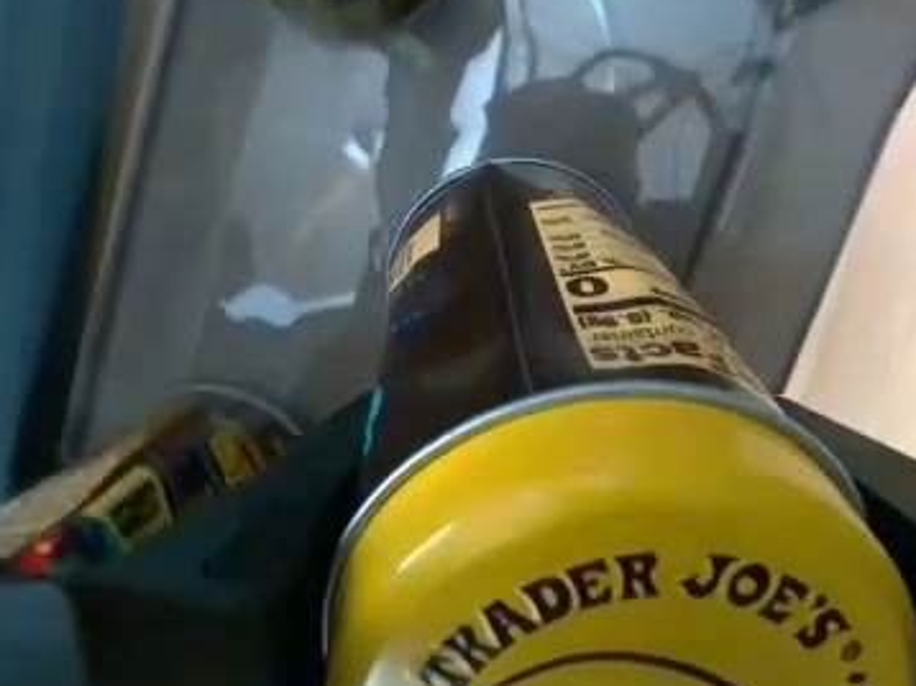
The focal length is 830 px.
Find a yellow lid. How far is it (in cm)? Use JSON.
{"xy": [620, 579], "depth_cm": 5.5}
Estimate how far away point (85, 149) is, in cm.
17.2
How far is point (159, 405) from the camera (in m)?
0.182
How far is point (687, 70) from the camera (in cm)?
16.2
